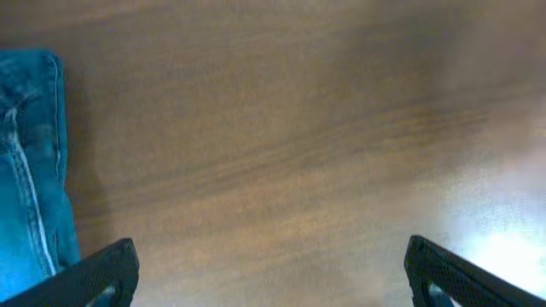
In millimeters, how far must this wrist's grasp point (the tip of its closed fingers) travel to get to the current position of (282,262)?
255

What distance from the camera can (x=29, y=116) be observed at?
303 millimetres

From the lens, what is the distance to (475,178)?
349 mm

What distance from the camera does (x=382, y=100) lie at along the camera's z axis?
364 millimetres

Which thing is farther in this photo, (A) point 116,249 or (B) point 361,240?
(B) point 361,240

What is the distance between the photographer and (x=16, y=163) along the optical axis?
0.284 m

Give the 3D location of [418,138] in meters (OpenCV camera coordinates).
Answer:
(0.186, -0.020, 0.356)

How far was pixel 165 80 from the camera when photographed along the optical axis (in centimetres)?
36.7

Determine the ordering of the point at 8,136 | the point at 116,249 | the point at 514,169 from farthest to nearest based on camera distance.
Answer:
the point at 514,169 → the point at 8,136 → the point at 116,249

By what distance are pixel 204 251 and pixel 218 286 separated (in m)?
0.045

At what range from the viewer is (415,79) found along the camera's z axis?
1.210ft

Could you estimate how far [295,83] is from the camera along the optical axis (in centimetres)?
36.7

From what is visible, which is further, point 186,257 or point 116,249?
point 186,257

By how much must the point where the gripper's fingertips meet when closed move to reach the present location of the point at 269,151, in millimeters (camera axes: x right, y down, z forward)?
(-6, -37, 257)

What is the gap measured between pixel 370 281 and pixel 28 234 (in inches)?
14.71

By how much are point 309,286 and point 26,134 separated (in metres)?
0.358

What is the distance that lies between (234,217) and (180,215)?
0.217ft

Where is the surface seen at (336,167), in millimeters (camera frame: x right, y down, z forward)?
(78, 17, 350)

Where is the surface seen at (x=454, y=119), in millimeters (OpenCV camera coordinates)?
(236, -45, 360)

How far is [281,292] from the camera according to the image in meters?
0.326

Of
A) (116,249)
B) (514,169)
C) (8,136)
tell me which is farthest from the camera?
(514,169)

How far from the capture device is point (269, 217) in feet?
1.114

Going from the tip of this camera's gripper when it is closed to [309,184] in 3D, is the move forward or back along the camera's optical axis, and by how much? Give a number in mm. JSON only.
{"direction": "forward", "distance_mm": 251}

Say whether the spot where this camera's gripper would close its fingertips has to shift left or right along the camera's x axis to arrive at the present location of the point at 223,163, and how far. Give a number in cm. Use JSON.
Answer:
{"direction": "left", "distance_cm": 6.3}

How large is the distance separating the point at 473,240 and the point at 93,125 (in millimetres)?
501

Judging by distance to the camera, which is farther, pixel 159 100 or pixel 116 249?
pixel 159 100

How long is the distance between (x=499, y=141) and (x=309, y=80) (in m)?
0.260
